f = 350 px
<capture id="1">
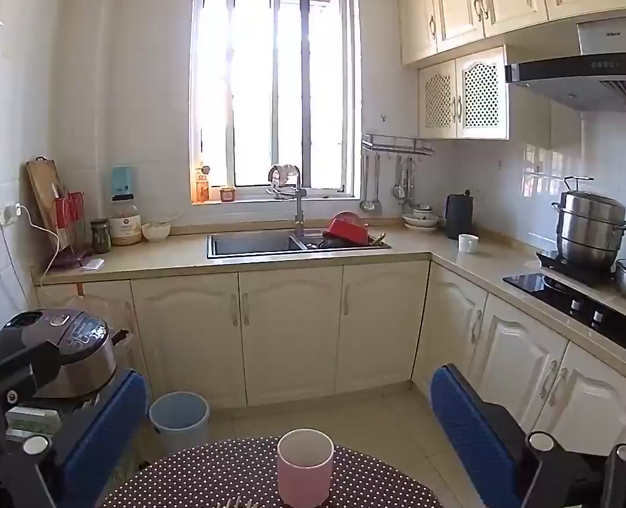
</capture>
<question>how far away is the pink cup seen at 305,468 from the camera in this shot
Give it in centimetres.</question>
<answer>Around 40.8 cm.</answer>
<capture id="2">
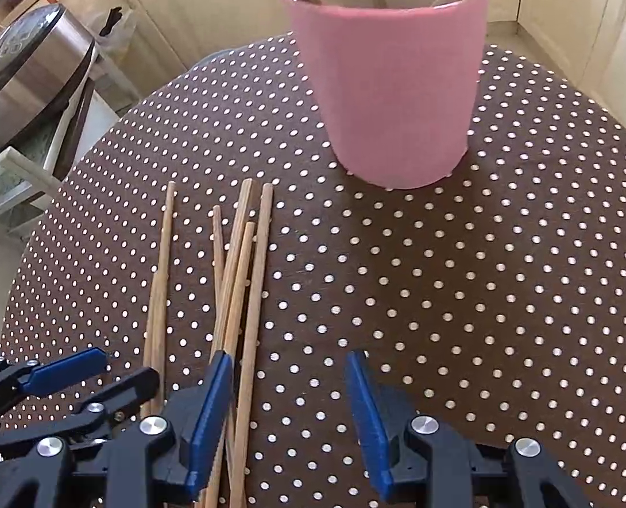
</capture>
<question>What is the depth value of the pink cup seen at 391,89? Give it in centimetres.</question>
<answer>Maybe 12.0 cm.</answer>
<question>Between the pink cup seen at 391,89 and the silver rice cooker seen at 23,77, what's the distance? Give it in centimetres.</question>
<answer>Approximately 65.5 cm.</answer>
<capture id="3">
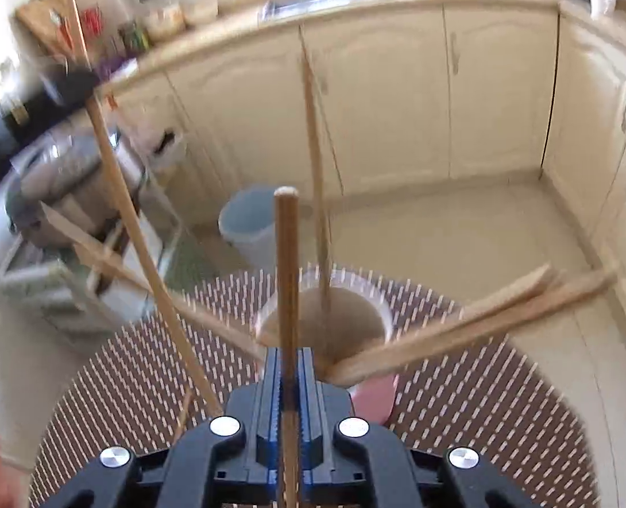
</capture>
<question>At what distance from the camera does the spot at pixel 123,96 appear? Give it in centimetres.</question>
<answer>Around 95.1 cm.</answer>
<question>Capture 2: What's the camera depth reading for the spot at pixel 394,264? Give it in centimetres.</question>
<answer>Roughly 17.4 cm from the viewpoint.</answer>
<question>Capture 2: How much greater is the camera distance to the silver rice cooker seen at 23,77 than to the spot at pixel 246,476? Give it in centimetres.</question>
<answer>The silver rice cooker seen at 23,77 is farther by 25.5 cm.</answer>
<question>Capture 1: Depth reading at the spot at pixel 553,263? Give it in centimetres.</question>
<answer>104.6 cm, roughly.</answer>
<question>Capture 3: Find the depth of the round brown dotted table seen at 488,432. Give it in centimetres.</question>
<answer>Roughly 22.4 cm.</answer>
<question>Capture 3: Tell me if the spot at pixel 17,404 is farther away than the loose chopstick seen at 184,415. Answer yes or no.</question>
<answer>Yes.</answer>
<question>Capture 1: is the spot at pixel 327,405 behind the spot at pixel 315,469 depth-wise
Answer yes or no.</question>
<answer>Yes.</answer>
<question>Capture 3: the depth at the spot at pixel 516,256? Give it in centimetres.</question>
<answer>The spot at pixel 516,256 sits about 108.6 cm away.</answer>
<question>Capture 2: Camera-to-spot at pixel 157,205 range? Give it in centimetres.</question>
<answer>That's 22.1 cm.</answer>
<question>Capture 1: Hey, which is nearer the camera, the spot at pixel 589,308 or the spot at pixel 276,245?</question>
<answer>The spot at pixel 589,308 is nearer.</answer>
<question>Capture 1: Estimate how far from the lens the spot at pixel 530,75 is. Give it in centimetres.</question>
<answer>Looks like 92.8 cm.</answer>
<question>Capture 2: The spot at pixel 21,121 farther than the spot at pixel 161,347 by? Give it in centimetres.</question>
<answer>That's about 28.8 cm.</answer>
